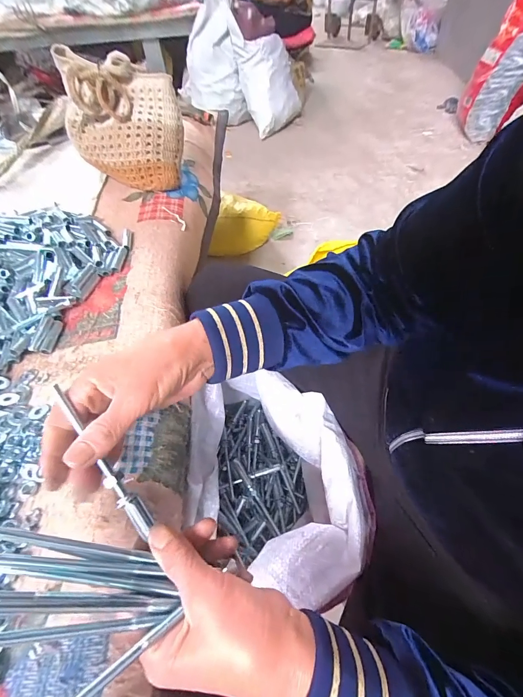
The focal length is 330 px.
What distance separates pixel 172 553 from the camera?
216 millimetres

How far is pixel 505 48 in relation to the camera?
5.233 feet

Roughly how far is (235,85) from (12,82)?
1.349 metres

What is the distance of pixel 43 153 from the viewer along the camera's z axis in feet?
2.282

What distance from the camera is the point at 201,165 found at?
687mm

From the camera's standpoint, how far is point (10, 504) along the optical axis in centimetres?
28.9

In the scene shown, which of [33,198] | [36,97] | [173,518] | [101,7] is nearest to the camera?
[173,518]

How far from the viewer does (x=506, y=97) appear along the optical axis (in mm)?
1629

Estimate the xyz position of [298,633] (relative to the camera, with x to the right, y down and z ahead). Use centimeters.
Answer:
(2.1, 16.7, 19.5)

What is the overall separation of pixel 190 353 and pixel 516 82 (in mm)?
2236

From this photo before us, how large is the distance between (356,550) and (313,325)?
215 millimetres

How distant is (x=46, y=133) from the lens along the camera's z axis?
0.706 metres

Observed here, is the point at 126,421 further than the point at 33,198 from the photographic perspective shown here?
No

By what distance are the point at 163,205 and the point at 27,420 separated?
0.381 meters

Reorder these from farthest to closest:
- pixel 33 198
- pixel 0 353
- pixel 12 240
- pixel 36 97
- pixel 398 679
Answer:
pixel 36 97 > pixel 33 198 > pixel 12 240 > pixel 0 353 > pixel 398 679

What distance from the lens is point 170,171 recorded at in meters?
0.557

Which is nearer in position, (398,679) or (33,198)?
(398,679)

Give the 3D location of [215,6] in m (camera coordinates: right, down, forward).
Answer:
(-0.242, -1.796, 1.741)

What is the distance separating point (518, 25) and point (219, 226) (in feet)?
5.913

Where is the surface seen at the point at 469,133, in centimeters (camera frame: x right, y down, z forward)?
(113.2, -116.8, 180.5)

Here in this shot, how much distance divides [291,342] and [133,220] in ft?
1.283

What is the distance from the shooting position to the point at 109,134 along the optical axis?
20.77 inches

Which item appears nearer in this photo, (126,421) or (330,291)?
(126,421)
